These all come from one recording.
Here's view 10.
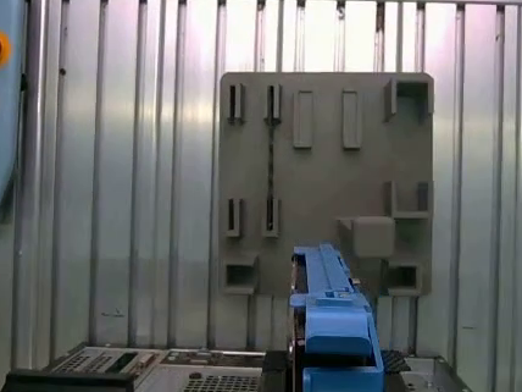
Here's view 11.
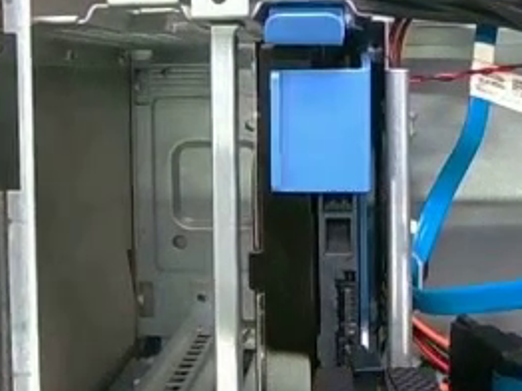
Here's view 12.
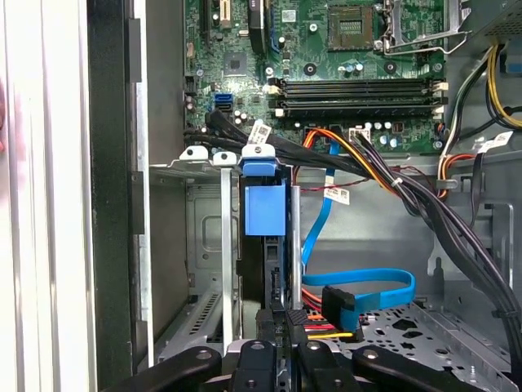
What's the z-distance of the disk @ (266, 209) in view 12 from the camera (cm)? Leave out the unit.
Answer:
17.0
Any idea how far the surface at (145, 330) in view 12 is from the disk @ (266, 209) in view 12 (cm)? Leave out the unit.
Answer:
8.8
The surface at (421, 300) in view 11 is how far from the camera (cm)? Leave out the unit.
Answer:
21.0
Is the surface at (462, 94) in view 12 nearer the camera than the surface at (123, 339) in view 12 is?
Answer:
No
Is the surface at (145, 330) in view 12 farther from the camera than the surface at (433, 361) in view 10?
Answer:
No
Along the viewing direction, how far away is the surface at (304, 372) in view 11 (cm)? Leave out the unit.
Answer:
18.0
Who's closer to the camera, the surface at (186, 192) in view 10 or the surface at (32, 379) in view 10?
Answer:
surface at (32, 379) in view 10
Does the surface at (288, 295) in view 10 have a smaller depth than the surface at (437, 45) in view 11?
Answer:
No
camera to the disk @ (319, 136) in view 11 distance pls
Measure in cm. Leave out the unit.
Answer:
16.7
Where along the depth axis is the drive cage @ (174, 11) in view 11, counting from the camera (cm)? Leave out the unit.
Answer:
16.8
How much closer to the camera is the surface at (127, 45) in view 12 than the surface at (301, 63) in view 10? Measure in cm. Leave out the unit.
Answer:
32.3
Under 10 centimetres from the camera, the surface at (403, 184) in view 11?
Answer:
No
